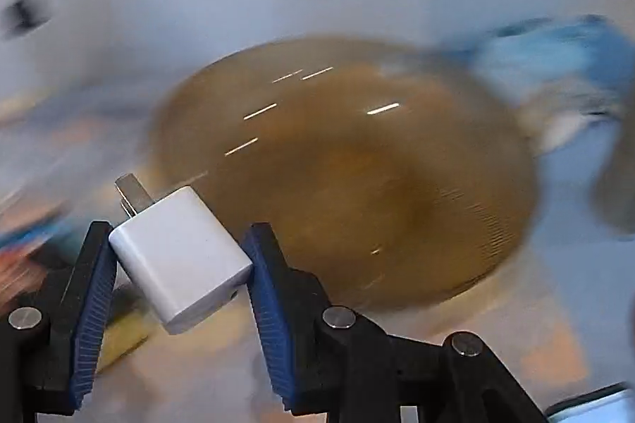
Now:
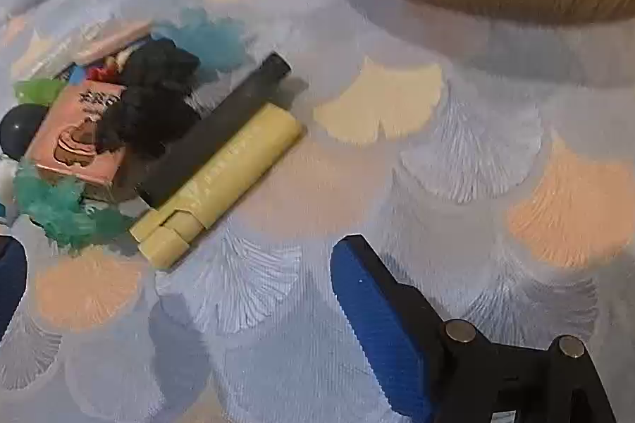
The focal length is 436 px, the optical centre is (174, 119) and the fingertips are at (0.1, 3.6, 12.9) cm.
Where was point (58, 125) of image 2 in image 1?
out of view
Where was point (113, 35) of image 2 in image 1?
[26, 213]
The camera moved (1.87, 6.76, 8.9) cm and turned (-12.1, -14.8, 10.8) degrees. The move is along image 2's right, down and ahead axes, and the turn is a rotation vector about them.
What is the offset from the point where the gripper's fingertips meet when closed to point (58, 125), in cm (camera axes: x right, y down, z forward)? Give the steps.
Same point in image 1: out of view, so can't triangulate
Estimated depth ≈ 20.7 cm
Right of the camera ≈ -5.7 cm
Down from the camera ≈ 0.3 cm
From the fingertips = (right, down, depth) - fingertips = (-5.7, 0.3, 20.7) - (0.1, 3.6, 12.9) = (-5.8, -3.3, 7.8) cm
Between the fingers? no
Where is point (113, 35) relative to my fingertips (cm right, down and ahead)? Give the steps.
Same point in image 1: (26, 213)
Lens distortion: too large to triangulate
Estimated depth ≈ 26.4 cm
Right of the camera ≈ -3.8 cm
Down from the camera ≈ -5.2 cm
From the fingertips = (right, down, depth) - fingertips = (-3.8, -5.2, 26.4) - (0.1, 3.6, 12.9) = (-3.9, -8.8, 13.5) cm
Between the fingers? no
